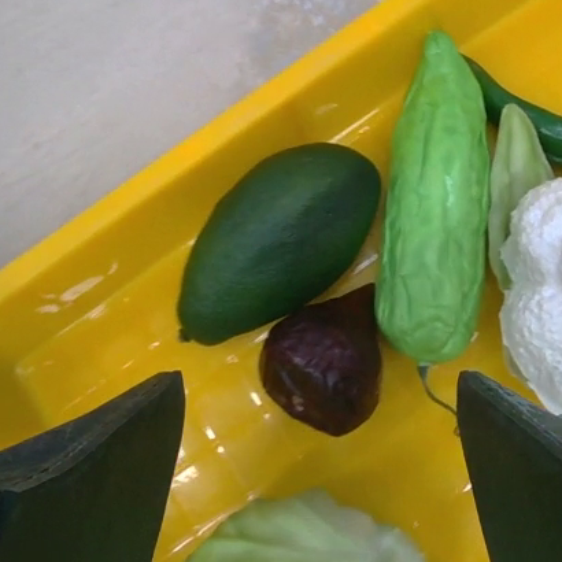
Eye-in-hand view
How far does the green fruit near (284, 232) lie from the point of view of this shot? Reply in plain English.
From the viewpoint of this photo, the green fruit near (284, 232) is 21.7 centimeters away.
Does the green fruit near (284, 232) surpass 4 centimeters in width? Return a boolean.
true
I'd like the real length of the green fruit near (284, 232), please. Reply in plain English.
From one end to the other, the green fruit near (284, 232) is roughly 10.1 centimeters.
